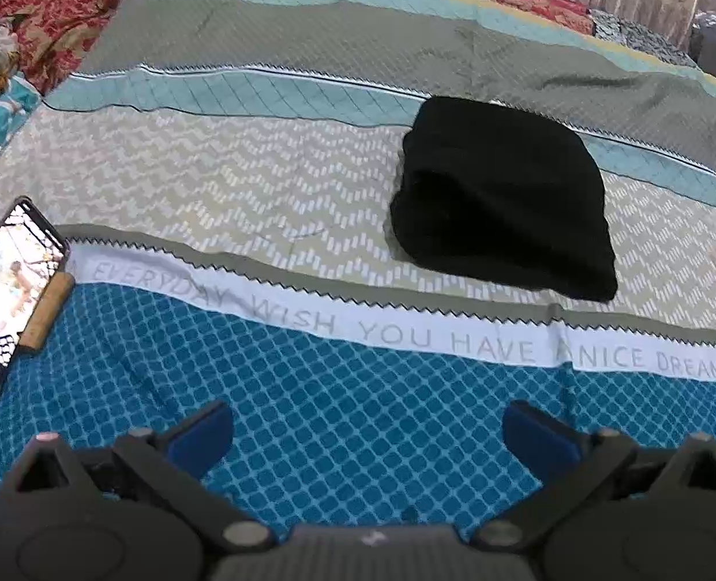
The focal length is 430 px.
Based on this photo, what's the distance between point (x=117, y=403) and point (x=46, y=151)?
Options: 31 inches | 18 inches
18 inches
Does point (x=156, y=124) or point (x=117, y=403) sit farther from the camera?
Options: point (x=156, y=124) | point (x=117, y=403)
point (x=156, y=124)
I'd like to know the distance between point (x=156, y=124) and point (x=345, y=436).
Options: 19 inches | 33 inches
19 inches
